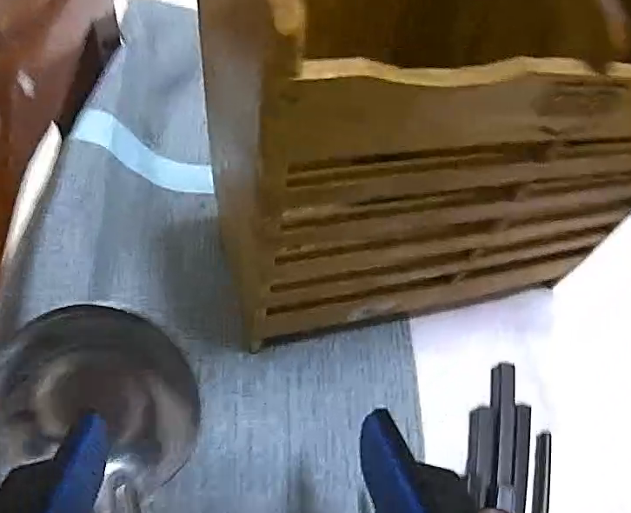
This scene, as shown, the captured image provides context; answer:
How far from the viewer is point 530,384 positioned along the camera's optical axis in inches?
6.87

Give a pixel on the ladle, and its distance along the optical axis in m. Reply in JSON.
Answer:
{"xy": [92, 391], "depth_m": 0.133}

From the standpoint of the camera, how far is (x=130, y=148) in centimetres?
18.9

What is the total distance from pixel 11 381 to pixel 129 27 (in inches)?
6.87

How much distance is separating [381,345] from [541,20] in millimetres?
110

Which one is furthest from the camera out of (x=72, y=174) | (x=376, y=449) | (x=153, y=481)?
(x=72, y=174)

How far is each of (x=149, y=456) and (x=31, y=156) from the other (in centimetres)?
8.8

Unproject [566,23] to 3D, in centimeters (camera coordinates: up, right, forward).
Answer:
(5.2, 5.8, 10.3)

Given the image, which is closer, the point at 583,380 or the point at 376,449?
the point at 376,449

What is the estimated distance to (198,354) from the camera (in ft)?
0.528

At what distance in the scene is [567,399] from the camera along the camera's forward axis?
173 millimetres

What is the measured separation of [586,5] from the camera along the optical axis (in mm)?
97

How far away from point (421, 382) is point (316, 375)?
0.115ft

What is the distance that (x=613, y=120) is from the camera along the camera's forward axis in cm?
9.7

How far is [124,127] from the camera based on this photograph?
0.628 feet

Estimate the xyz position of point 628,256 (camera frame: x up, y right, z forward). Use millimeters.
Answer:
(2, 141, 210)

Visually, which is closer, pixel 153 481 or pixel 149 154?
pixel 153 481

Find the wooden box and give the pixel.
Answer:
[422,165]

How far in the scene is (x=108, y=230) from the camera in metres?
0.172
